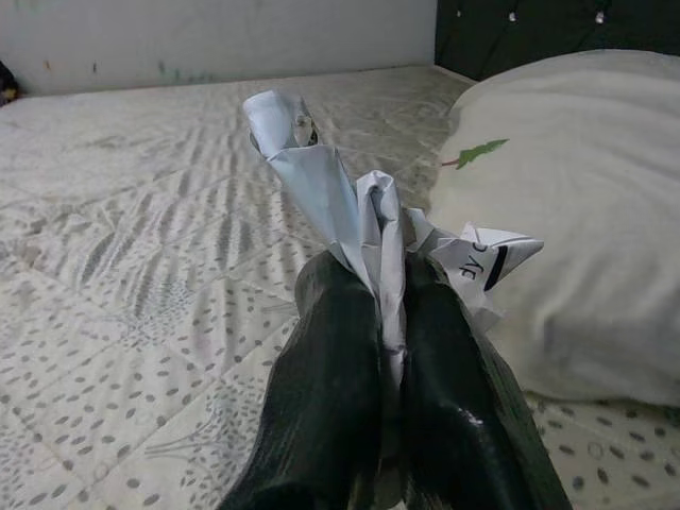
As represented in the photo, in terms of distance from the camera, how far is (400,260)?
7.2 centimetres

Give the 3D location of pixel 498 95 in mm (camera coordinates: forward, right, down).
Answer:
(445, 164, -162)

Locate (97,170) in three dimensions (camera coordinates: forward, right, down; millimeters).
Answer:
(705, -394, -133)

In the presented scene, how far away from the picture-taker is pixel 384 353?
66 mm

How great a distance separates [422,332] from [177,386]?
0.295m

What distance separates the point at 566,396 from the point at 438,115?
0.724 m

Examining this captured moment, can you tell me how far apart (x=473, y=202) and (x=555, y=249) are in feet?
0.228

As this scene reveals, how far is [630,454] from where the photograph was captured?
10.15 inches

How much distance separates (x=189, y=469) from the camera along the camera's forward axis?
261mm

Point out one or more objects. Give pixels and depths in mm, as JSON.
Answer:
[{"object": "crumpled white paper", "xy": [341, 202], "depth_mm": 80}]

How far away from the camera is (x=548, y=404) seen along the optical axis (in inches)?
11.30

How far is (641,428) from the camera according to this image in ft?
0.885

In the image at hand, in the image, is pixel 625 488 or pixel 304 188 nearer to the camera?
pixel 304 188

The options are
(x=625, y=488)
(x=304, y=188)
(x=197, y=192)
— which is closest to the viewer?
(x=304, y=188)

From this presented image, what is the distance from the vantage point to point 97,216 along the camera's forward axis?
565 millimetres

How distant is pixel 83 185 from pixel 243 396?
51.7cm

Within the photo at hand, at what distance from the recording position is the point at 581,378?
26.9 centimetres

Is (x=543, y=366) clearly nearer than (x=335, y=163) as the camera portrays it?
No
